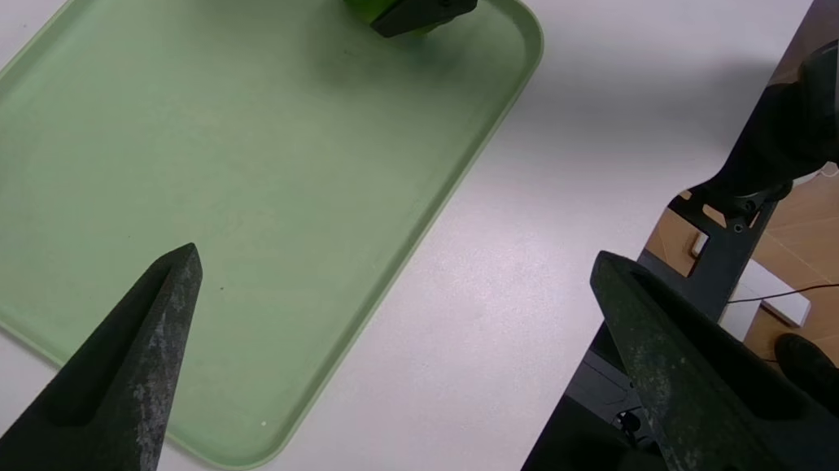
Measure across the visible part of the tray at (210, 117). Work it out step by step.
Physical span ≈ 27.3 cm
Edges: (47, 24), (403, 261)
Span in the image = √((403 - 47)² + (261 - 24)²) = 428 px
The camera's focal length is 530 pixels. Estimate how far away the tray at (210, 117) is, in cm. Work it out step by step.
Distance = focal length × physical span / span in the image = 530 × 27.3 / 428 = 33.8 cm
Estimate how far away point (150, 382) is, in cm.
9.1
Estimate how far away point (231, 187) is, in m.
0.339
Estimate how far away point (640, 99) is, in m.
0.399
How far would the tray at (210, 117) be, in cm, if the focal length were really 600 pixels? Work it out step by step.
Distance = focal length × physical span / span in the image = 600 × 27.3 / 428 = 38.3 cm
